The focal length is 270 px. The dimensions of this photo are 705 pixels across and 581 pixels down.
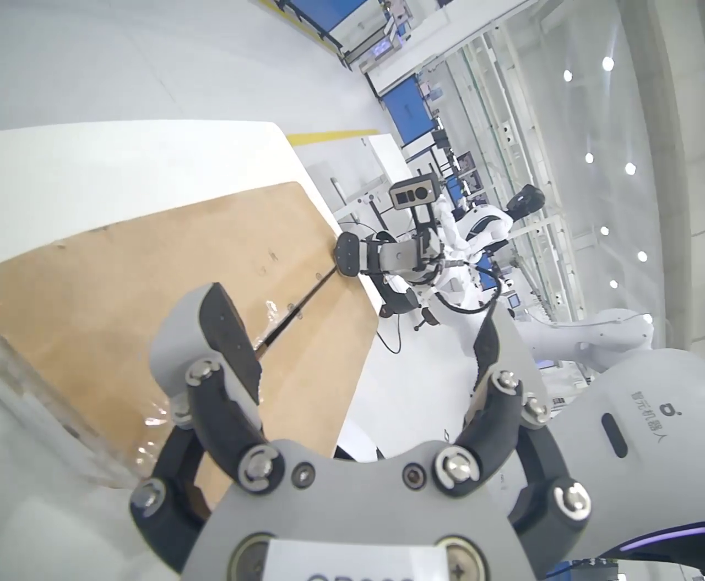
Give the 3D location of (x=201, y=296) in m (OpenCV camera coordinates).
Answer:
(-0.059, 0.002, 0.097)

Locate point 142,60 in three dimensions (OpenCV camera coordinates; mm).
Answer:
(-1009, -1068, 1110)

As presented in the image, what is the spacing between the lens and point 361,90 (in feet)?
14.81

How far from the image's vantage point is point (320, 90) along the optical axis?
3.00m

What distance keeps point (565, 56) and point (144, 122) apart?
691.3 cm

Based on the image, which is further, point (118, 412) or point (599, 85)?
point (599, 85)

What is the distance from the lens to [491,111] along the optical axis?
525.1 cm

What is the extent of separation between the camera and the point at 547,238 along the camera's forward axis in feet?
17.97

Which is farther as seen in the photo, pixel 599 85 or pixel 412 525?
pixel 599 85

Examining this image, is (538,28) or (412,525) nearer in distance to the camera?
(412,525)

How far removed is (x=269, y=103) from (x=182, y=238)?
2.34m

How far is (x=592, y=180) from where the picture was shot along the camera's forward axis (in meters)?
4.95

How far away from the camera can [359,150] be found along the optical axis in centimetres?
348.9

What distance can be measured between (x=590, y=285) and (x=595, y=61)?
426.6 cm

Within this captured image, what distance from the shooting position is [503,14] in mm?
4004

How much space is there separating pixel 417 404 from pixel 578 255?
5482 mm

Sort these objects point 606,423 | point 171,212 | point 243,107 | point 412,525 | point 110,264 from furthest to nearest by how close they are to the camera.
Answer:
point 243,107, point 606,423, point 171,212, point 110,264, point 412,525

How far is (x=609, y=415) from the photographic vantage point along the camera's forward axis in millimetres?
379

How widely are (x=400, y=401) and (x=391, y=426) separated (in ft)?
0.92

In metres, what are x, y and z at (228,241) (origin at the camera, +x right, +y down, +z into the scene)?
(-0.107, -0.040, 0.213)

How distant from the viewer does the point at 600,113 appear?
13.851 ft

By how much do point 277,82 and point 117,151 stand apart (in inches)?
98.27

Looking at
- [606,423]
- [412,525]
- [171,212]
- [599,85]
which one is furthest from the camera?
[599,85]
